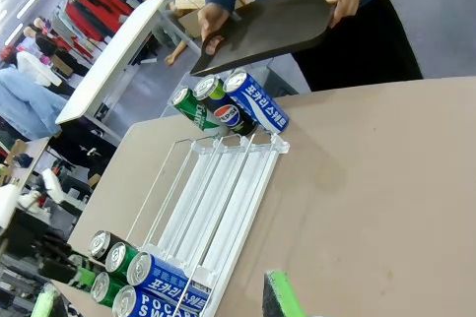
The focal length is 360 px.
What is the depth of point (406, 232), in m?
0.382
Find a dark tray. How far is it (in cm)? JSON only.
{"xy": [289, 21], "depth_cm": 68.9}
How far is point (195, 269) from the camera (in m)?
0.565
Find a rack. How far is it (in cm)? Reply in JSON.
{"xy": [201, 224], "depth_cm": 66.2}
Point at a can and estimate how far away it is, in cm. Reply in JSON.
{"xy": [242, 87], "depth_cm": 57.9}
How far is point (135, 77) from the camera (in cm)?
440.7
